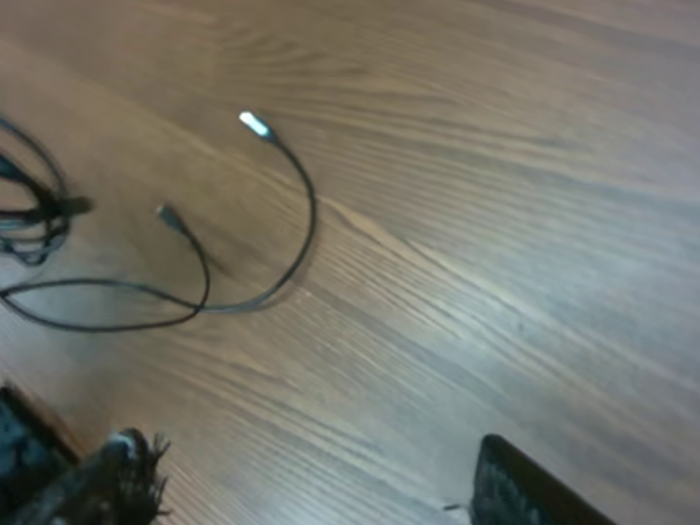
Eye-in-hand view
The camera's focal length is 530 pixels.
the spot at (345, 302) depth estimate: 466 mm
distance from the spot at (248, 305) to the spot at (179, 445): 156 mm
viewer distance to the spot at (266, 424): 482 mm
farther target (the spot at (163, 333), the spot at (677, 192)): The spot at (163, 333)
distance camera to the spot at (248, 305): 501 mm
